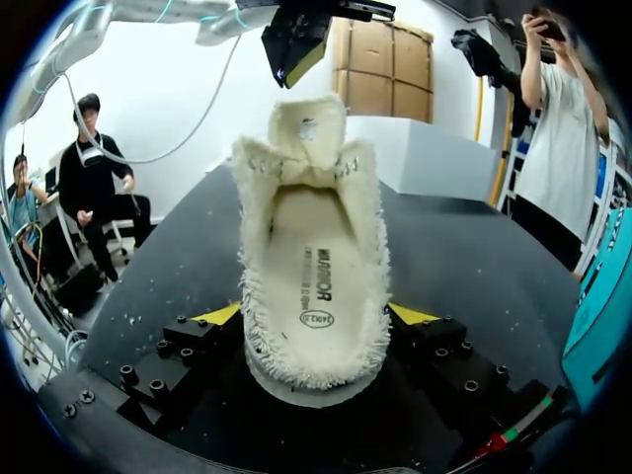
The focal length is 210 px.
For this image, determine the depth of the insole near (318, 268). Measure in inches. I'd estimate 5.4 inches.
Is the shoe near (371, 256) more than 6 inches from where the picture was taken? No
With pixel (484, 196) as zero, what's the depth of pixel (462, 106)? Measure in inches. Roughly 32.6 inches farther from the camera.
